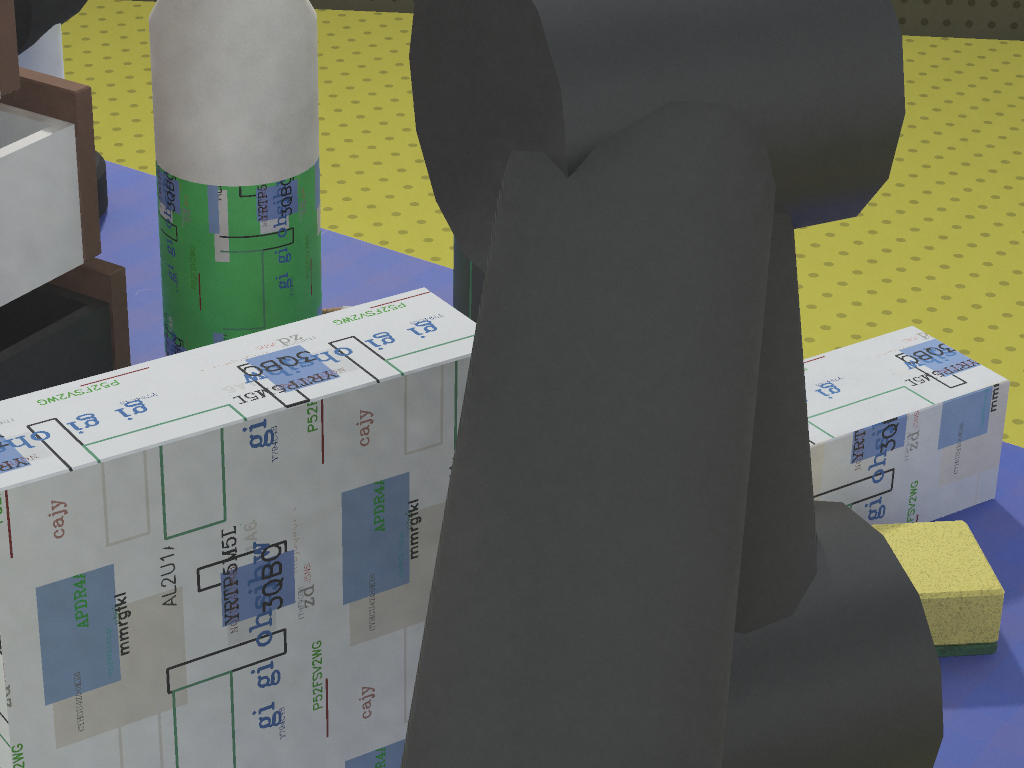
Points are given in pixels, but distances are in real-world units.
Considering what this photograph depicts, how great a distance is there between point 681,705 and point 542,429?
8.5 cm

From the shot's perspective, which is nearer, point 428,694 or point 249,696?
point 428,694

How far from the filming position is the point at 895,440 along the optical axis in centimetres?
126.4

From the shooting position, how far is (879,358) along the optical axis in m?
1.316

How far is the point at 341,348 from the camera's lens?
2.860 feet

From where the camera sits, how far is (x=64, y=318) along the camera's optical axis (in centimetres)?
130.2

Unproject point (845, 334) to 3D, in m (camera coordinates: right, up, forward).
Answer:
(0.430, 0.064, 3.185)

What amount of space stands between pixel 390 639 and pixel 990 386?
495 mm

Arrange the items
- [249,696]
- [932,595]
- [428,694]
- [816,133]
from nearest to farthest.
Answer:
1. [428,694]
2. [816,133]
3. [249,696]
4. [932,595]

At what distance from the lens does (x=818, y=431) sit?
1.243 m

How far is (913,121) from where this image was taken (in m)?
3.845

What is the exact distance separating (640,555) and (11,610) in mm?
254

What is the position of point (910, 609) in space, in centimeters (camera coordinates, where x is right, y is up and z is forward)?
(13.0, -7.3, 80.4)

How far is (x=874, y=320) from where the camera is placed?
322.2 cm

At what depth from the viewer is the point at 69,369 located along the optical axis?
1.306m

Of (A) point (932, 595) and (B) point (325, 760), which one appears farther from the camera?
(A) point (932, 595)

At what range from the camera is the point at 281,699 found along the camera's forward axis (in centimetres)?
88.5

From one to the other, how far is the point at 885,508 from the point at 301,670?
482 millimetres

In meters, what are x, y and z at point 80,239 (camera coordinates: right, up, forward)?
(-0.224, 0.075, 1.284)

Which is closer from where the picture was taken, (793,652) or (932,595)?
(793,652)

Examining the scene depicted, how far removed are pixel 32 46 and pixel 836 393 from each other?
587 mm

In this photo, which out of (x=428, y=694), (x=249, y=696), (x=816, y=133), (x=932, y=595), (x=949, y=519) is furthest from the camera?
(x=949, y=519)

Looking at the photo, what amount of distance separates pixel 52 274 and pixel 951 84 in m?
2.911
